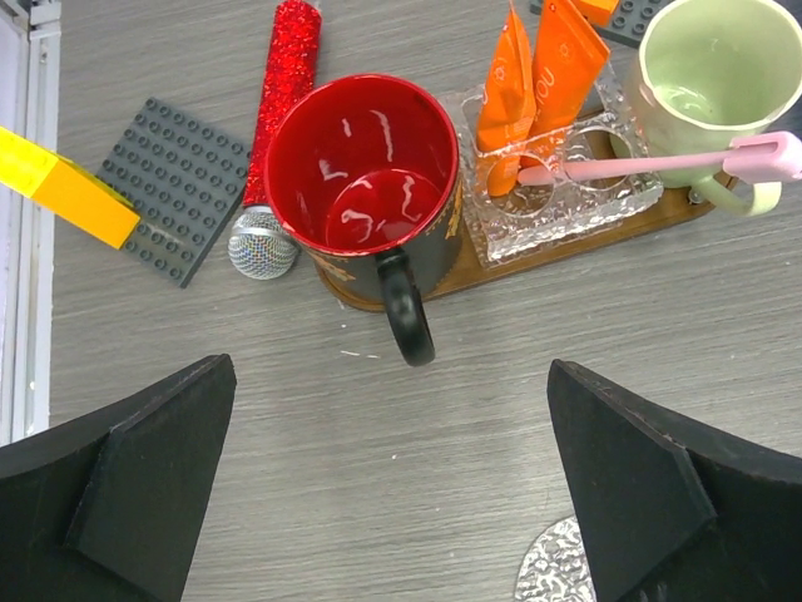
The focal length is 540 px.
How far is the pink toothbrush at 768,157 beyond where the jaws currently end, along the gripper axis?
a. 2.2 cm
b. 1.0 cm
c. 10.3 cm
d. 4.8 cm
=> c
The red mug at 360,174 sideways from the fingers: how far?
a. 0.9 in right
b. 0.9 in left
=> b
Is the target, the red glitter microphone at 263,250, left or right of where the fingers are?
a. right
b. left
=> b
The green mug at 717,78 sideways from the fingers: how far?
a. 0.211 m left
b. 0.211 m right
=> b
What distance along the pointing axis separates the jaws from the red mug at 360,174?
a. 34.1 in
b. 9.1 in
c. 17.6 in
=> b
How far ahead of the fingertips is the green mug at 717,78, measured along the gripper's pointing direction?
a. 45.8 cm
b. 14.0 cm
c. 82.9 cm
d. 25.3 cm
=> d
